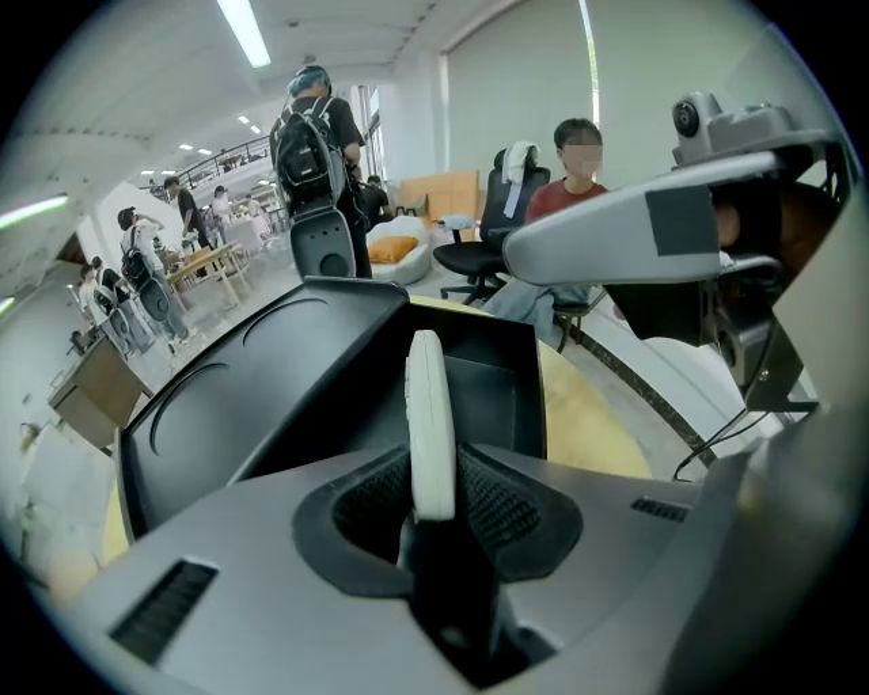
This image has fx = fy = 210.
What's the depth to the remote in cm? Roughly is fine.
10 cm
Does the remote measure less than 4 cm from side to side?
yes
